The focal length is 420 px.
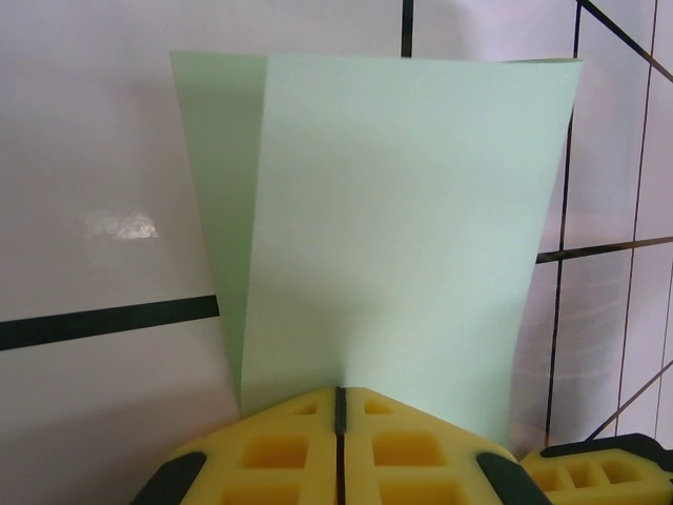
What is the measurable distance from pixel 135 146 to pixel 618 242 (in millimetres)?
237

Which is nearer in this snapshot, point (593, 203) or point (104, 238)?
point (104, 238)

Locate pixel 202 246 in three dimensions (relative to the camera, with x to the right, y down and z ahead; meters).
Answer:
(-0.023, -0.001, 0.072)

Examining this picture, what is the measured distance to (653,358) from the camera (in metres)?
0.290

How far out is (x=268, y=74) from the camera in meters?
0.075

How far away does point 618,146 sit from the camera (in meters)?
0.203

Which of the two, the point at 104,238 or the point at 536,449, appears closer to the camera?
the point at 104,238

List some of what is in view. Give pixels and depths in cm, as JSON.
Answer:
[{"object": "folded paper", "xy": [400, 210], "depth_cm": 9.2}]

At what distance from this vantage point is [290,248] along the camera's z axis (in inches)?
3.09

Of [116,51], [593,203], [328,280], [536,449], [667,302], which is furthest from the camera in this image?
[667,302]

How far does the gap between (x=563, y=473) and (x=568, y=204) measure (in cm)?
10.2

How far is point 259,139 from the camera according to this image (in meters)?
0.074

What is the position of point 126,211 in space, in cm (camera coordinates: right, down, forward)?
(-3.2, -0.7, 6.4)

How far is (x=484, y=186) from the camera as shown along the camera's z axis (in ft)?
0.376

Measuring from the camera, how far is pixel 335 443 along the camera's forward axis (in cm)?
6.7

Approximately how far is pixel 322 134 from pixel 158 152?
0.029m

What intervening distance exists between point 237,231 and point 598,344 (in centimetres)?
21.1

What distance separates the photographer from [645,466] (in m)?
0.136
